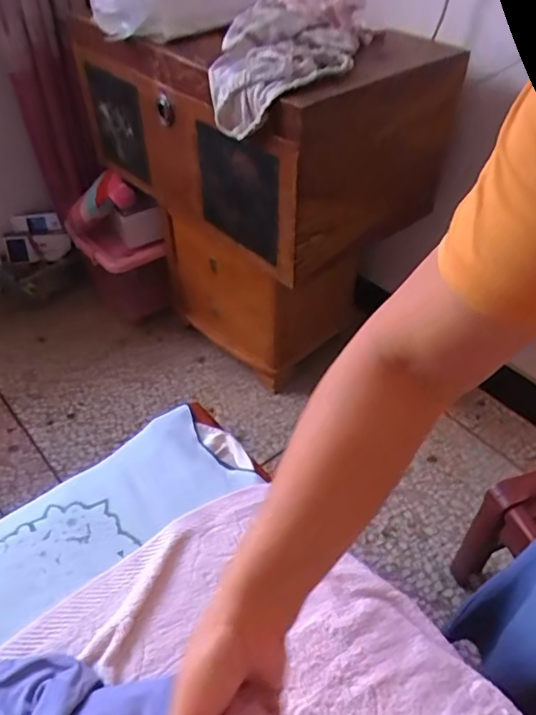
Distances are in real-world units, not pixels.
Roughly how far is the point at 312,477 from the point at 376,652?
1.154 feet

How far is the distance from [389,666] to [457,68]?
42.22 inches

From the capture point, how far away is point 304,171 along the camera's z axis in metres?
0.974

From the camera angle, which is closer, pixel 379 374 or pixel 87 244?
pixel 379 374

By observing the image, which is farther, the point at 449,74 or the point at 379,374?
the point at 449,74

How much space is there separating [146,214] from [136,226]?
0.051 metres

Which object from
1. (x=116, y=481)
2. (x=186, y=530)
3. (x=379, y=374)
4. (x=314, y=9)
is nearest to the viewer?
(x=379, y=374)

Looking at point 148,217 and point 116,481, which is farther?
point 148,217

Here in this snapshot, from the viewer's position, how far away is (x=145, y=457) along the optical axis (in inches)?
33.08

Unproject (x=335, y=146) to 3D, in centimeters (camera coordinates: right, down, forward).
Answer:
(11.9, -37.2, 98.7)

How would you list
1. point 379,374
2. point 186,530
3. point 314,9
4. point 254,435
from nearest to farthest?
1. point 379,374
2. point 186,530
3. point 314,9
4. point 254,435

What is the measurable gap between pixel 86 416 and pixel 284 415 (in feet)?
1.819

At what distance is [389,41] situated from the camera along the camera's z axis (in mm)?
1144

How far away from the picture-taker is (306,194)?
3.321ft

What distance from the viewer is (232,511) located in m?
0.747

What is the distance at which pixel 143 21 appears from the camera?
1.061m

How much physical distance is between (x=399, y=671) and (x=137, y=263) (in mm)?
1293

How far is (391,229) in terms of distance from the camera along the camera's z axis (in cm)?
128.5

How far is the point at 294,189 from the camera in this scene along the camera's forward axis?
993 millimetres

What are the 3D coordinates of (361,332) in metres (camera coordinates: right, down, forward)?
(0.066, -0.018, 0.397)

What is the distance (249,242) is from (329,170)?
219 millimetres

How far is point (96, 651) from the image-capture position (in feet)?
2.024

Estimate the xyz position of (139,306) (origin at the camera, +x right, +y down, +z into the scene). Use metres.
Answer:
(-0.403, -0.160, 1.743)
